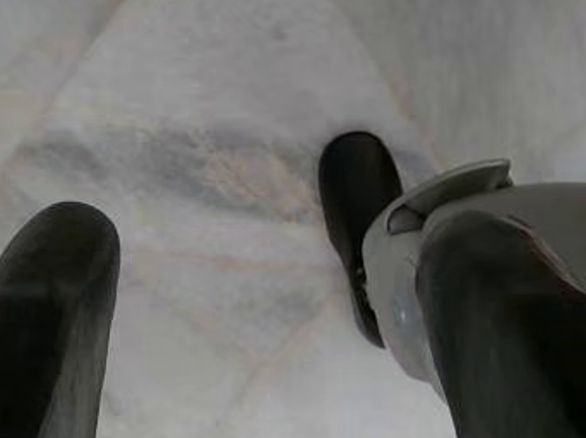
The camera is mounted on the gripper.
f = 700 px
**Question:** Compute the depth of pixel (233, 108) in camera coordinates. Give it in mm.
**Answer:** 633 mm

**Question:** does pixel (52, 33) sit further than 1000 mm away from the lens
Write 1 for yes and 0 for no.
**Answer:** 0

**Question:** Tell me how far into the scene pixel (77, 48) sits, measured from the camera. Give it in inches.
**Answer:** 25 in

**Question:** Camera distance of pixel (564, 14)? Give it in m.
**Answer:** 0.62 m

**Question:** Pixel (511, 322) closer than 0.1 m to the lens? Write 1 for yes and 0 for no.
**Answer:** 1

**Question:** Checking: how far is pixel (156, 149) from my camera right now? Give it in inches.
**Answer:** 25 in

